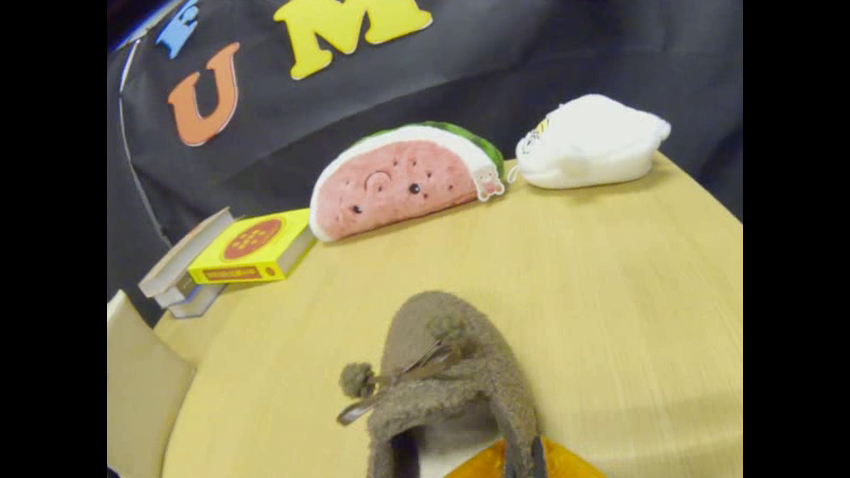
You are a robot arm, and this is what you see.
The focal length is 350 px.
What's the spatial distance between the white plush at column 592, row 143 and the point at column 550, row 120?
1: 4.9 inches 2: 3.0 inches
2
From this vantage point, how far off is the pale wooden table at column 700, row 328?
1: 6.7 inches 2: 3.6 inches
1
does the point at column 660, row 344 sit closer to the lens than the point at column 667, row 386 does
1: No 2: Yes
1
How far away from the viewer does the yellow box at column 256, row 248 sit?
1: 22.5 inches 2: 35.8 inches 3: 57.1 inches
1
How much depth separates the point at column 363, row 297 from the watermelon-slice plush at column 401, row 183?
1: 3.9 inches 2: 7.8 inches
1
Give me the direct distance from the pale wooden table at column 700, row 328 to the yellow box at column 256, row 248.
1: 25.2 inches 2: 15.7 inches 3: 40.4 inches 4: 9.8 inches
1
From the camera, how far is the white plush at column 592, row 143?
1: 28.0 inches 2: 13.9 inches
2
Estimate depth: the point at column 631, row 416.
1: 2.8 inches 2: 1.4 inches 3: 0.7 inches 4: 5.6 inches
4
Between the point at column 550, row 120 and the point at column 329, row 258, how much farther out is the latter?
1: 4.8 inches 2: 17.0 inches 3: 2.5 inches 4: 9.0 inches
1
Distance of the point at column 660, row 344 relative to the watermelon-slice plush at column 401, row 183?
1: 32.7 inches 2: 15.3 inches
2
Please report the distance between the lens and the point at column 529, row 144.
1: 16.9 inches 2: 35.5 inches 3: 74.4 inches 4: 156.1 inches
1
